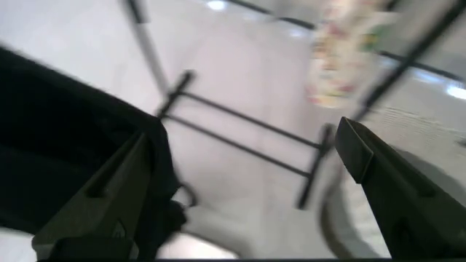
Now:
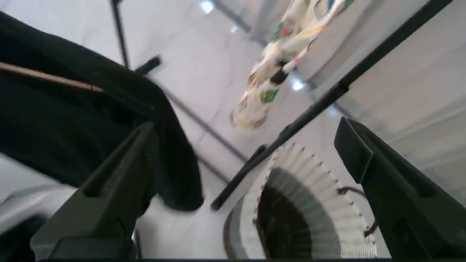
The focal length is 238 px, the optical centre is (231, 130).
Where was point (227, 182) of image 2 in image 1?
[304, 174]
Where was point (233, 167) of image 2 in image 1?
[306, 157]
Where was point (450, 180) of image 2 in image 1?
out of view
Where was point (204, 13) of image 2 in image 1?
[218, 12]
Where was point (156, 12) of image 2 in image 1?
[173, 29]
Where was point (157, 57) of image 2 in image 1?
[189, 71]
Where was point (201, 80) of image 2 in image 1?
[239, 79]
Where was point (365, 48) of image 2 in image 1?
out of view
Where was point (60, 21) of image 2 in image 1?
[91, 69]
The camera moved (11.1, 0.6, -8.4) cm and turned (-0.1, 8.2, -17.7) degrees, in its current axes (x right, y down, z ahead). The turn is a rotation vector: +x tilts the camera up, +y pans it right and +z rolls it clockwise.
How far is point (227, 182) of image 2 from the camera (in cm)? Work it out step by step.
Same point in image 1: (304, 174)
Lens distortion: small
Without the rotation = (304, 174) rotated by (0.1, -8.2, 17.7) degrees = (252, 187)
Disparity in x = 252 − 227 = 25 px
Pixels from centre = 252 − 231 = 21 px
Depth = (focal length × move right − pixels from centre × move ahead) / disparity = (238 × 11.1 − 21 × (-8.4)) / 25 = (2641.8 − (-176.4)) / 25 = 2818.2 / 25 = 112.7 cm
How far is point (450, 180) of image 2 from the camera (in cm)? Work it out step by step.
Same point in image 1: out of view, so can't triangulate
Depth ≈ 128.8 cm
